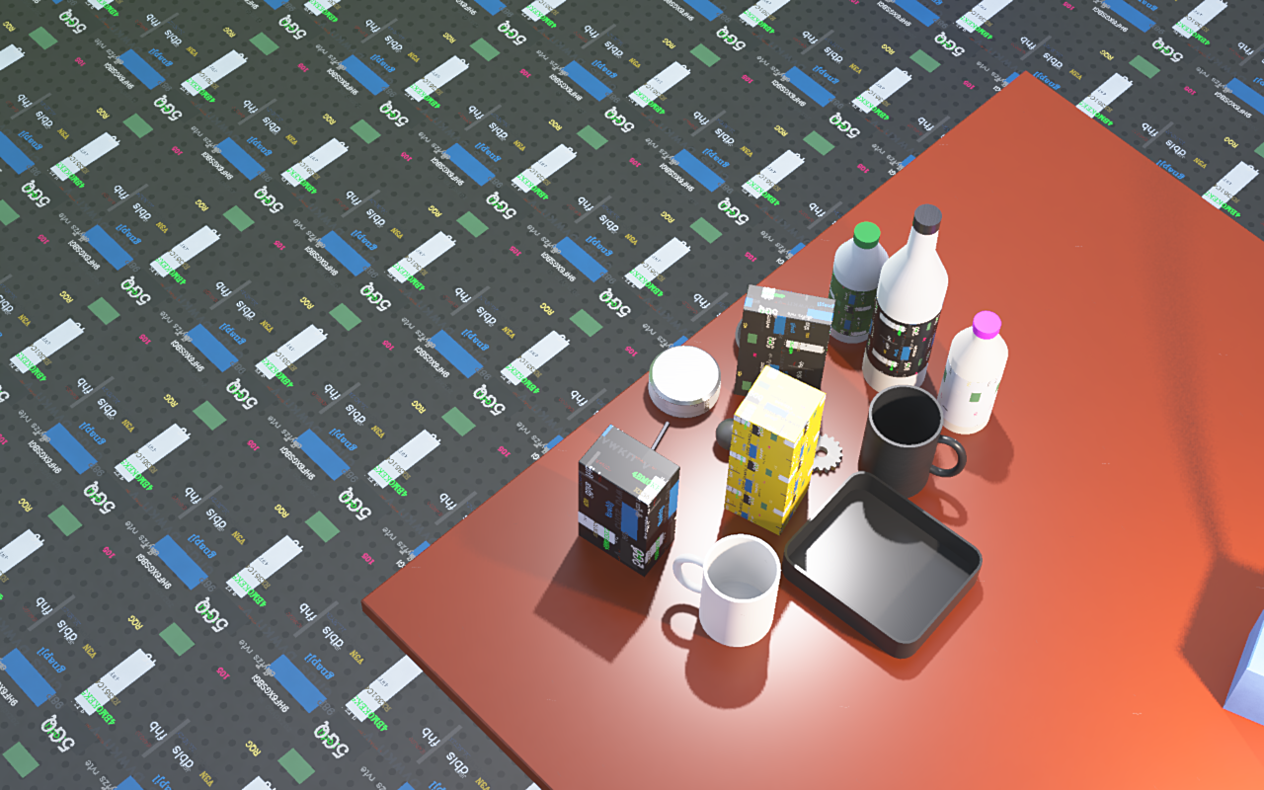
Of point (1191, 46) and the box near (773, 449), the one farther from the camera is point (1191, 46).
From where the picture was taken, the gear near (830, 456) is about 248 cm away.
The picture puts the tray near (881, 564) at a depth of 241 cm.
